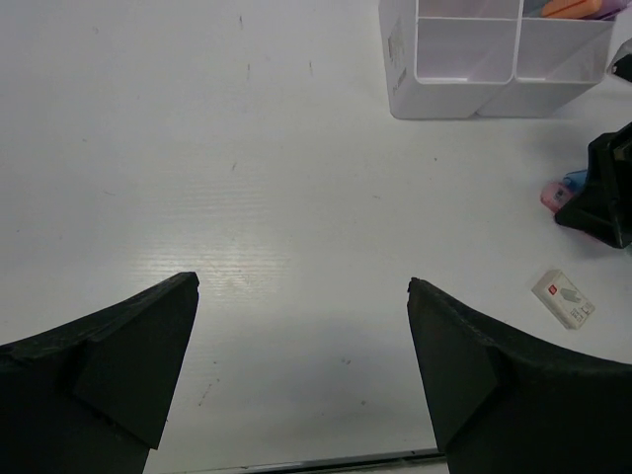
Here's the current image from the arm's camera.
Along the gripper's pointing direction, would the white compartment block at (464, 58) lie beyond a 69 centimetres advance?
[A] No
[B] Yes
[A] No
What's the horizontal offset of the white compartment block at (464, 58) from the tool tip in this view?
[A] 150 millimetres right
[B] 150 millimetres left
[A] 150 millimetres right
